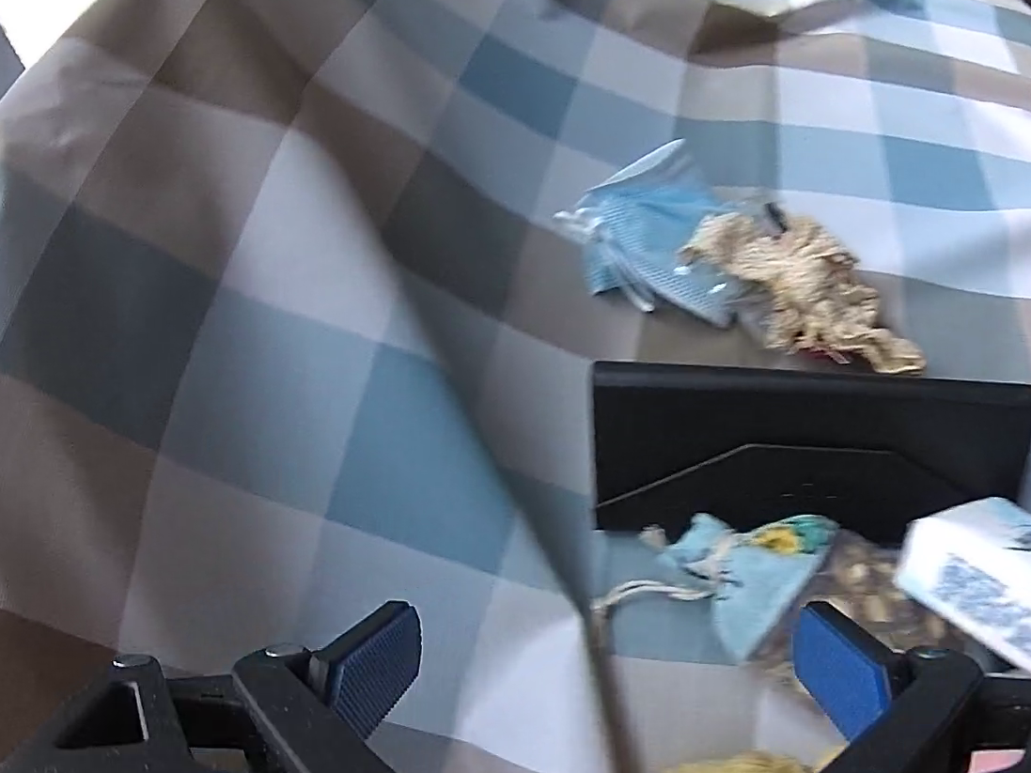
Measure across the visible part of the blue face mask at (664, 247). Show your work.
True size ≈ 7.6 cm
Edges: (618, 171), (710, 321)
Apparent size = √((710 - 618)² + (321 - 171)²) = 176 px
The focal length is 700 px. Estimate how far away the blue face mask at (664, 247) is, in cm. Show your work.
Distance from the camera = focal length × true size / apparent size = 700 × 7.6 / 176 = 30.2 cm
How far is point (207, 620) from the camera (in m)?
0.184
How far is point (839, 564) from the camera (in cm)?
20.8
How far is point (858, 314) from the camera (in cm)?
27.0
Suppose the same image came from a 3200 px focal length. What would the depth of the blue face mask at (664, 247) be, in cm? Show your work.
Distance from the camera = focal length × true size / apparent size = 3200 × 7.6 / 176 = 138.2 cm
